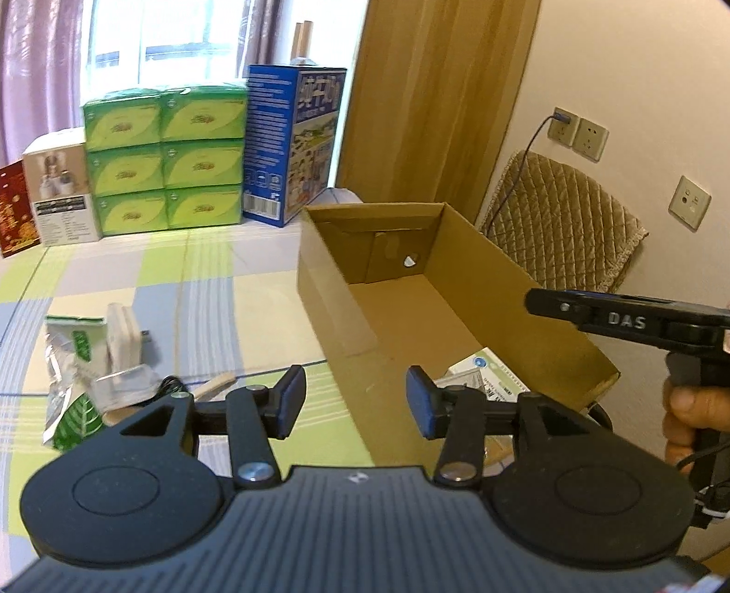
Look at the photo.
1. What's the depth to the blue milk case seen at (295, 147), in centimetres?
The camera is 51.9 centimetres from the blue milk case seen at (295, 147).
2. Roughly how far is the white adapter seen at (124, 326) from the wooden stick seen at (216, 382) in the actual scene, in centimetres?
Close to 11.4 centimetres.
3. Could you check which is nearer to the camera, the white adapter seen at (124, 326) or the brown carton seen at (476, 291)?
The closer one is the white adapter.
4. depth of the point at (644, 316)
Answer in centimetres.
Depth: 13.2 centimetres.
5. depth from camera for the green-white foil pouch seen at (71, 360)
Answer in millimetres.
Somewhere near 248 millimetres.
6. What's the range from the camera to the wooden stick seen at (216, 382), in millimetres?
Roughly 326 millimetres.
